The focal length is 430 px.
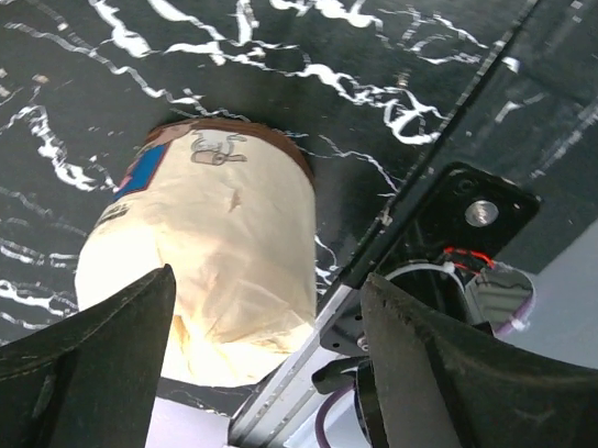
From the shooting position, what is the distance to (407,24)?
22.6 centimetres

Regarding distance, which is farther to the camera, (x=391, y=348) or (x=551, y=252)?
(x=551, y=252)

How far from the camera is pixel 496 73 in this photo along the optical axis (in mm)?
242

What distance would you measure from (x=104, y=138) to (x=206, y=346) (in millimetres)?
152

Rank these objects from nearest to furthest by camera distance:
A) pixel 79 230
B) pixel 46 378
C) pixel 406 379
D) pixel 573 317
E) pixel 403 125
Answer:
pixel 46 378 < pixel 406 379 < pixel 403 125 < pixel 79 230 < pixel 573 317

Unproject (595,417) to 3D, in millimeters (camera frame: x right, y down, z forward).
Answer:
(30, 20, 46)

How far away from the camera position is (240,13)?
0.733 feet

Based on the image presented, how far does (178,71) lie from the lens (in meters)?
0.242

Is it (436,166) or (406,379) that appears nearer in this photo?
(406,379)

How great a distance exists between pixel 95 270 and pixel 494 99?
230 mm

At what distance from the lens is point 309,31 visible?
229 millimetres

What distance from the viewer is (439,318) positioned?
99mm

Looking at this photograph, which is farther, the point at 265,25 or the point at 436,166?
the point at 436,166

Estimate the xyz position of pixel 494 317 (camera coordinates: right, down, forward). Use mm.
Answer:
(160, 77, 364)

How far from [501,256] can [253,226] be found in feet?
0.696

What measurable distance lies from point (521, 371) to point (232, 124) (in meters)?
0.216

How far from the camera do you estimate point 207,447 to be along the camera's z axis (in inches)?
18.65

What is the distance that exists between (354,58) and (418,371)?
0.630 feet

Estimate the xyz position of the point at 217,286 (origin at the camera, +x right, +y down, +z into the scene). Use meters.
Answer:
(-0.034, 0.026, 0.179)

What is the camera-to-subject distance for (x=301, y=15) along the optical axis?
8.82 inches

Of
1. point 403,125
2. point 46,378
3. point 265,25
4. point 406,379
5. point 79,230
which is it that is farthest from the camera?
point 79,230

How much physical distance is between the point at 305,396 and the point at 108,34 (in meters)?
0.374

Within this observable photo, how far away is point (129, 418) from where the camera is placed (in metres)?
0.097
